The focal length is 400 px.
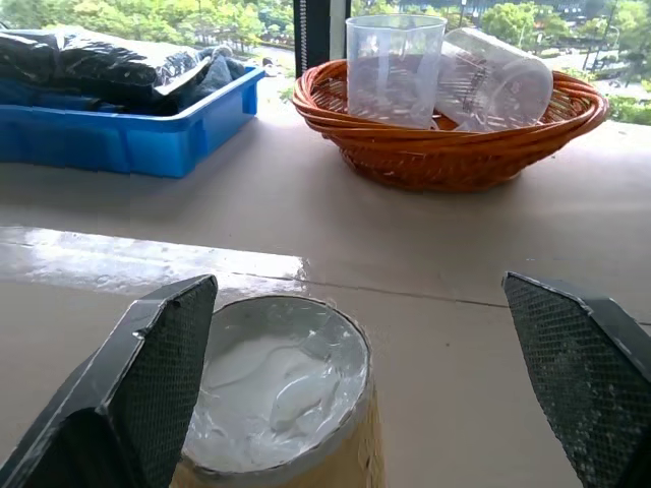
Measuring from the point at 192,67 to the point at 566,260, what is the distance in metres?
0.372

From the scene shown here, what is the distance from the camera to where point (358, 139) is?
1.036 feet

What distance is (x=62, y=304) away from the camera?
22.7cm

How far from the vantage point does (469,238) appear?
266mm

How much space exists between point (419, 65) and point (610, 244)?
20.2 centimetres

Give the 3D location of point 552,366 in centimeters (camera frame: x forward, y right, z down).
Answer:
(7.9, 4.7, 2.5)

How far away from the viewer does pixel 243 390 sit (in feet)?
0.313

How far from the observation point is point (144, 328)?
0.068 meters

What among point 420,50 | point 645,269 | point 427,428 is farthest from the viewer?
point 420,50

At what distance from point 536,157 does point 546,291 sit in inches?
11.05

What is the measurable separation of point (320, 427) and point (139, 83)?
0.367 m

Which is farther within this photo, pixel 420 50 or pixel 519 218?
pixel 420 50

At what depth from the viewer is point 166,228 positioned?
0.960 feet

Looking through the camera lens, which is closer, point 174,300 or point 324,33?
point 174,300

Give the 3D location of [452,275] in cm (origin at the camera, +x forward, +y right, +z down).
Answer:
(23.6, 7.8, 1.8)

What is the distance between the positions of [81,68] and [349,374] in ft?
1.328

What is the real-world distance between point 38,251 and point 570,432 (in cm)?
31.2

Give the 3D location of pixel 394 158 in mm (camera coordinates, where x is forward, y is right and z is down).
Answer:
(324, 60, -69)

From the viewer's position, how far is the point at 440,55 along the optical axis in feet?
1.139

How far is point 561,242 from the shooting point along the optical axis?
0.259 m

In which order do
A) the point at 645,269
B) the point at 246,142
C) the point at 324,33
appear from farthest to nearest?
the point at 324,33, the point at 246,142, the point at 645,269

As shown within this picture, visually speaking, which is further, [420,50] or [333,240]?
[420,50]

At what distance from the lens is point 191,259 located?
0.846 feet
